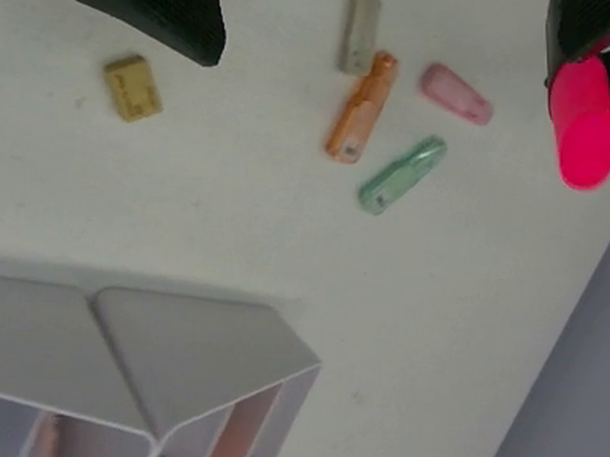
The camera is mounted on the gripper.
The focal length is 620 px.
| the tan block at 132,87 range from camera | 34.6 cm |
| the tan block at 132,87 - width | 2.4 cm |
